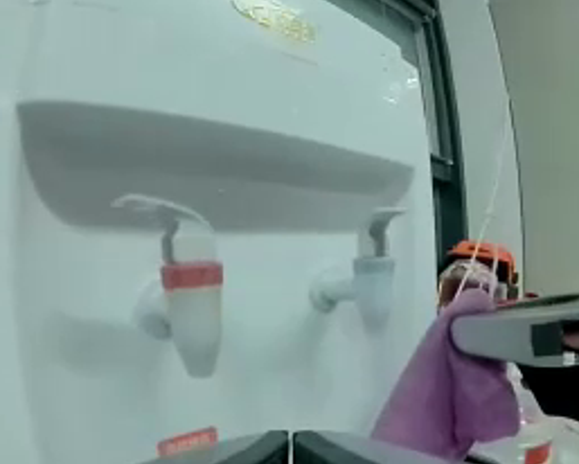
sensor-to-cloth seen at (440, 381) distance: 21 centimetres
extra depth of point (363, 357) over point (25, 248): 13 centimetres
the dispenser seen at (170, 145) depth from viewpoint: 16 centimetres
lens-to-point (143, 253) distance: 16 centimetres
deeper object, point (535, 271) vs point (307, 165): point (535, 271)
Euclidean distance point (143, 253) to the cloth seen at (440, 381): 21 centimetres
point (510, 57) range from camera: 125 centimetres
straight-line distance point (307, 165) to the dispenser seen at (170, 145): 8 centimetres
